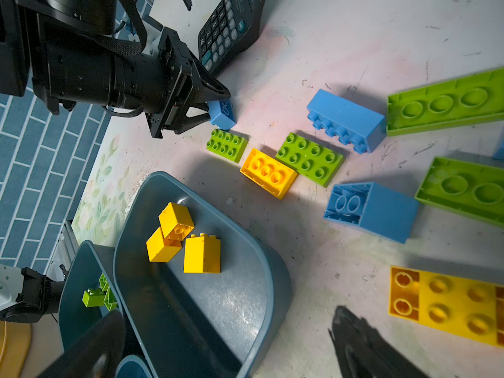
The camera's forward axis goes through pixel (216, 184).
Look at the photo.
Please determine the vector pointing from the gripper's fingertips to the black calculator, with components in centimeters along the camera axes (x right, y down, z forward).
(0.9, -28.2, 22.9)
